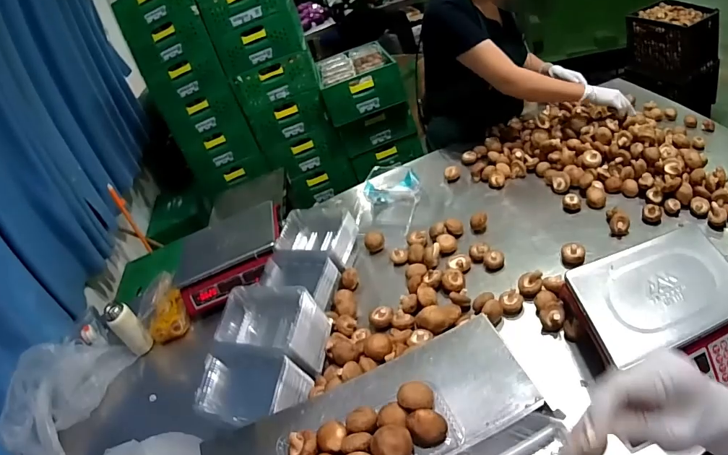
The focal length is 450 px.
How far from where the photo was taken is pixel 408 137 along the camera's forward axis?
7.164 ft

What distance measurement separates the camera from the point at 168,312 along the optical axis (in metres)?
1.058

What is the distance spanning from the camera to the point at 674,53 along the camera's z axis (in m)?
1.542

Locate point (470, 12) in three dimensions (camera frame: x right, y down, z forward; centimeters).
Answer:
(27.6, -59.0, 108.6)

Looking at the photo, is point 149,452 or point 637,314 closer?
point 637,314

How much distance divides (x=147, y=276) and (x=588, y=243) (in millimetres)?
1621

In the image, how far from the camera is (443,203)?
112.1 centimetres

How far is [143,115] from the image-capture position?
2681 millimetres

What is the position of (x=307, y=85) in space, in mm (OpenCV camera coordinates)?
(-272, -657, 1979)

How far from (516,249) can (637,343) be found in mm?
398

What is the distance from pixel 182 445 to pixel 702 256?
1033 millimetres

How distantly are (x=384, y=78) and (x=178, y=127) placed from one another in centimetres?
103.5

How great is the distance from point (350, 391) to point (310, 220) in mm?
559

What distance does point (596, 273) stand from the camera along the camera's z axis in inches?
26.82

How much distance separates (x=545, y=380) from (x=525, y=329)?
0.107 meters

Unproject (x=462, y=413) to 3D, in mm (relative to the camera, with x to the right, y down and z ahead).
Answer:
(123, 241, 529)

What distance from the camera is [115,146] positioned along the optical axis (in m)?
2.150

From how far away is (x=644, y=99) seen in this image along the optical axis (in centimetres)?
123.5

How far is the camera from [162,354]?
101.4cm
